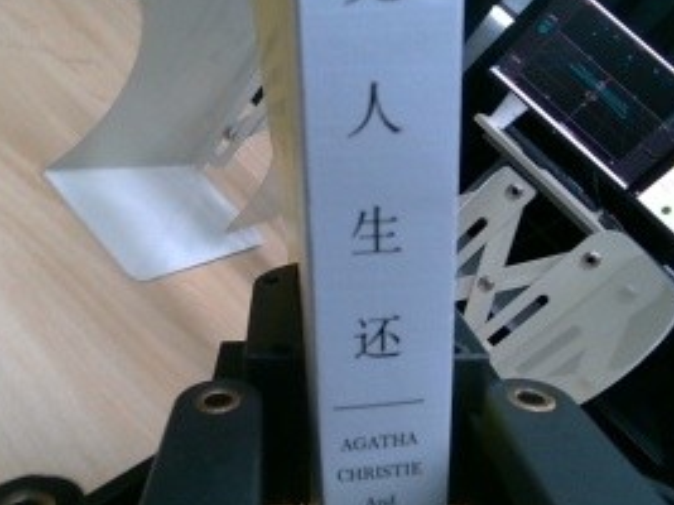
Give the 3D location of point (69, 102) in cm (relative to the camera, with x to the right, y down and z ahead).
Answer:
(-18.1, -10.1, 36.0)

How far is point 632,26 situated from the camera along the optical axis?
6.091 ft

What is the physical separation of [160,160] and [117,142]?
2.06 inches

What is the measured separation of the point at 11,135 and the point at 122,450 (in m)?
0.195

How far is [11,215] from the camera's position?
252mm

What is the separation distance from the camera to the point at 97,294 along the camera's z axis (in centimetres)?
25.3

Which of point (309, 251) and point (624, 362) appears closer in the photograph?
point (309, 251)

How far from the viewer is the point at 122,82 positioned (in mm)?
433

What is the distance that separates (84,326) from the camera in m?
0.235

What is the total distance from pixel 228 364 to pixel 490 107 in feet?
6.527

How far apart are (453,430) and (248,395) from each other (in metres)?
0.029

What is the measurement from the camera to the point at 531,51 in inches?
74.38

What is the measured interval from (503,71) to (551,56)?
0.497ft

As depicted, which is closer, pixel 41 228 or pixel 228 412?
pixel 228 412

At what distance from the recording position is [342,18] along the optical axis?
0.053 metres

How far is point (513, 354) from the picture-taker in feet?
1.156

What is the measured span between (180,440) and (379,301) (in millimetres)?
28

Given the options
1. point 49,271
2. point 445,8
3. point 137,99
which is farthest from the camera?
point 137,99

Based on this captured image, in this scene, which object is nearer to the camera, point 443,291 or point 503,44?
point 443,291

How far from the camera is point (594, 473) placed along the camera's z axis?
0.059 metres

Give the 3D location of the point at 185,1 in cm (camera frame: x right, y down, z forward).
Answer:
(-7.7, -12.8, 27.7)

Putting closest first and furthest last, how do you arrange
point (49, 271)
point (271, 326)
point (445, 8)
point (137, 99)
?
point (445, 8)
point (271, 326)
point (49, 271)
point (137, 99)

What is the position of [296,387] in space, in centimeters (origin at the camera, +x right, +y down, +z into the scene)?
(-0.6, 1.9, 7.6)
